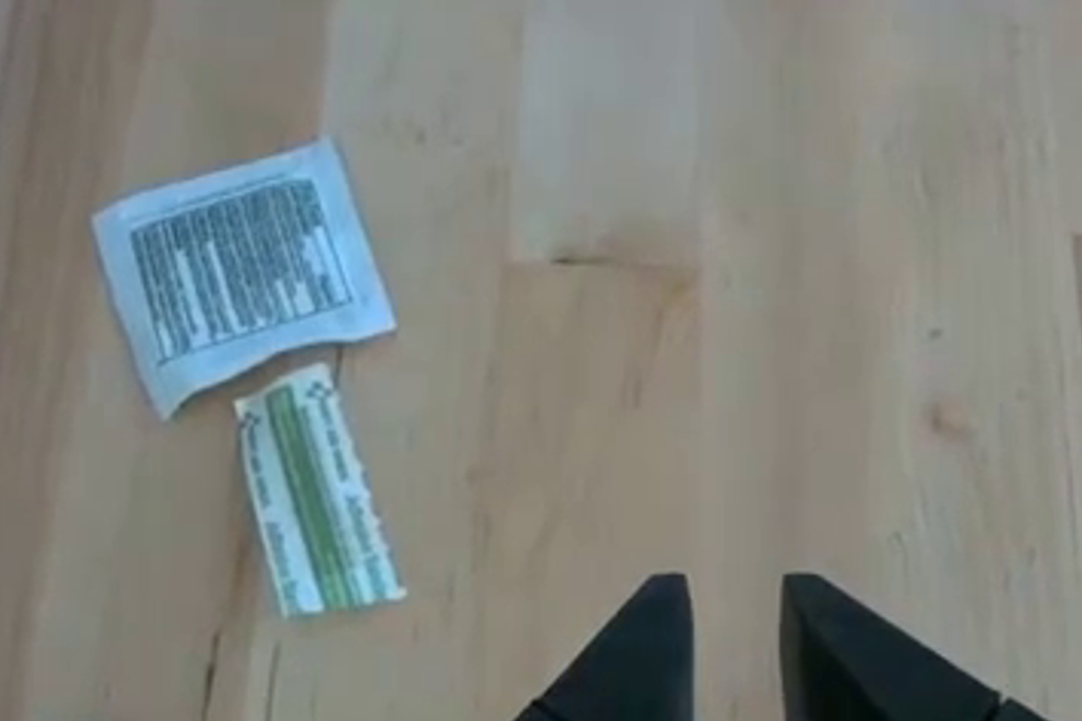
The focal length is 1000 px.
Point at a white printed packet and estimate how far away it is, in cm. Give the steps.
Position in the image: (242, 276)
Edges: (121, 316), (361, 234)
Apparent size = sqrt((361 - 121)^2 + (316 - 234)^2) = 254 px
True size: about 5.4 cm
Depth = focal length * true size / apparent size = 1000 * 5.4 / 254 = 21.3 cm
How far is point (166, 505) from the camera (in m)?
0.205
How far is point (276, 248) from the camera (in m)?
0.220
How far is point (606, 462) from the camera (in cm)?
21.2
